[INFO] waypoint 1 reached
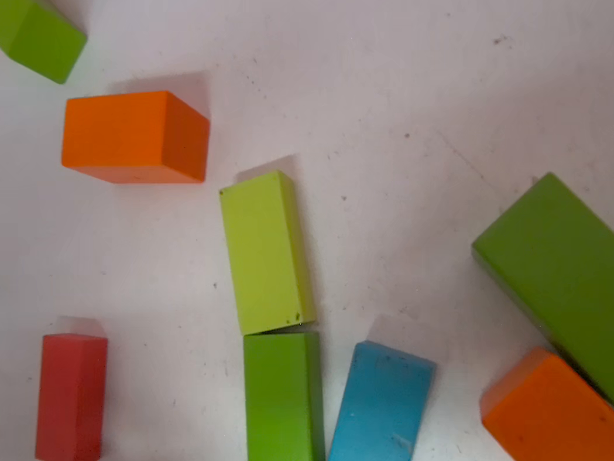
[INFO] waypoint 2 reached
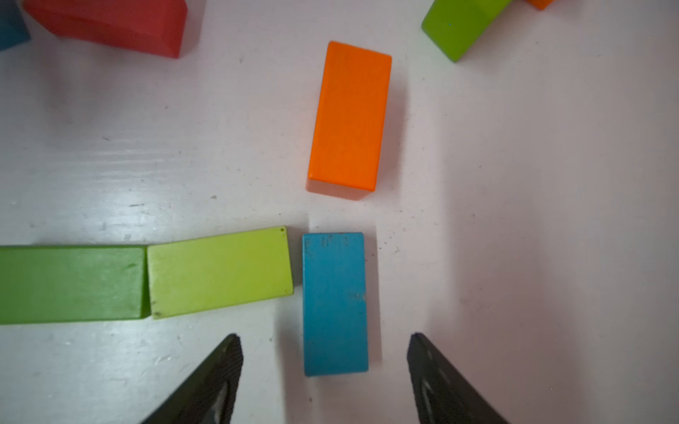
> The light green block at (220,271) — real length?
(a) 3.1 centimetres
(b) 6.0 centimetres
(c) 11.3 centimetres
b
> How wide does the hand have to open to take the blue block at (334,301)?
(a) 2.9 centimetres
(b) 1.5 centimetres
a
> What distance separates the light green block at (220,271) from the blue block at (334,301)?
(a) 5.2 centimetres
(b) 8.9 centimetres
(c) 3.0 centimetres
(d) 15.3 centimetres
a
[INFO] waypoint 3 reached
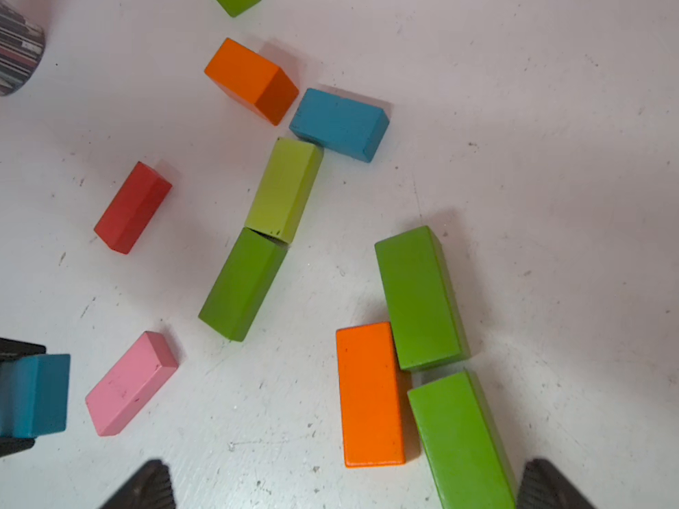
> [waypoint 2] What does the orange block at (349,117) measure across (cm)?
2.9 centimetres
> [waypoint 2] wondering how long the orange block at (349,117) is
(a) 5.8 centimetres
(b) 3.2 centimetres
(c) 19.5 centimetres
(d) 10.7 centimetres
a
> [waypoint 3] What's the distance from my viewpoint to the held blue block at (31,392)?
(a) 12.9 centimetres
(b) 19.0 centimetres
b
